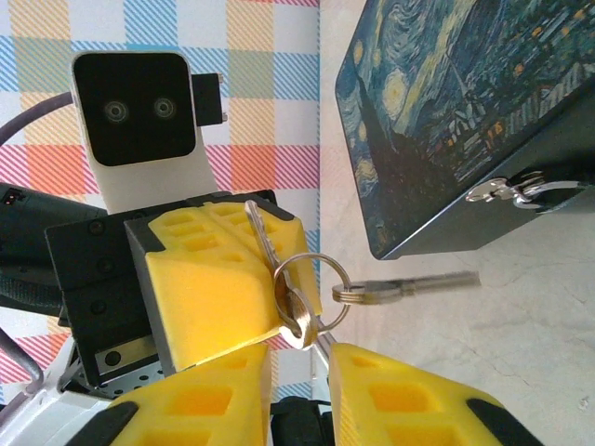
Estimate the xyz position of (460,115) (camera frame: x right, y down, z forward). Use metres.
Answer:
(0.081, -0.053, 0.176)

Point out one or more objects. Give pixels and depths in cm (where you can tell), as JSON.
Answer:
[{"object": "blue box", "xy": [437, 103], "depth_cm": 19.4}, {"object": "ring", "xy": [311, 280]}, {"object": "padlock", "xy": [510, 192], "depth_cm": 17.8}]

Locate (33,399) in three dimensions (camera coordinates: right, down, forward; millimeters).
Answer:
(-204, 137, 283)

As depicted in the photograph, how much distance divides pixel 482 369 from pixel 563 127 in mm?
222

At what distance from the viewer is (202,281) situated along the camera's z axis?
0.306ft

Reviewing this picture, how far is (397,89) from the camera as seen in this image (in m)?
0.233

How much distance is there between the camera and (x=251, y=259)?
0.095 m

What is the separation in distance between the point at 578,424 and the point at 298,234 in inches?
8.93

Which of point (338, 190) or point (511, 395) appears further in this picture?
point (338, 190)

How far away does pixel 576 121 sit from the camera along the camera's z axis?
0.132 meters

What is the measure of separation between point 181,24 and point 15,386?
2.381ft

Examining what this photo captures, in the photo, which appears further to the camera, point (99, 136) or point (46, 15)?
point (46, 15)

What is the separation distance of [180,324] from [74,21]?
2.346 ft

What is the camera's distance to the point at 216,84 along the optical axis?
162mm

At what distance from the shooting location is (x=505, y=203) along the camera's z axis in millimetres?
199

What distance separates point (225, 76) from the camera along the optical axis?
677mm

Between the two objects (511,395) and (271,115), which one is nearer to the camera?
(511,395)

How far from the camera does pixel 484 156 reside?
16.3cm
